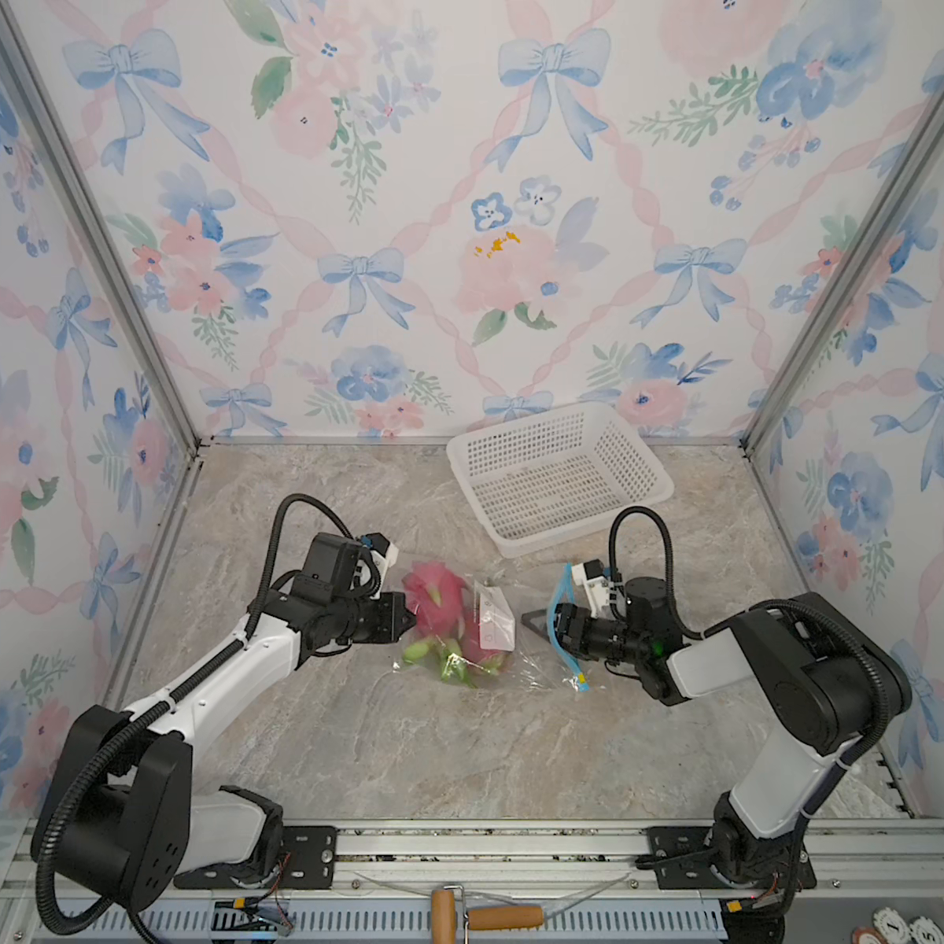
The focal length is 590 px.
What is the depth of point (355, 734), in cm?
85.6
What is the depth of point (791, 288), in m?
0.994
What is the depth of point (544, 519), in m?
1.090
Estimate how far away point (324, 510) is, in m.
0.772
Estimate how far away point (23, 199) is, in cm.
77.4
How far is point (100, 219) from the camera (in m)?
0.892
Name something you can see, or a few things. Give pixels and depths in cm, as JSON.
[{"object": "aluminium base rail", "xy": [581, 881], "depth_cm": 74.3}, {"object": "white plastic basket", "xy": [547, 481], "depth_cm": 115.6}]
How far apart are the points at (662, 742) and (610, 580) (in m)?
0.242
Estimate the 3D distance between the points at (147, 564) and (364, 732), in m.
0.540
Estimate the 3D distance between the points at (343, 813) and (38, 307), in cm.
80.7
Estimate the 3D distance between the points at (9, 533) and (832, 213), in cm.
124.7
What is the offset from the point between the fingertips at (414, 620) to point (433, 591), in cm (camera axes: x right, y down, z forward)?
2.7, -3.9, 2.2
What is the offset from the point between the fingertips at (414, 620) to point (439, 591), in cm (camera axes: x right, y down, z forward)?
3.6, -3.7, 3.0
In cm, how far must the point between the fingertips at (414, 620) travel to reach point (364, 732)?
18.0
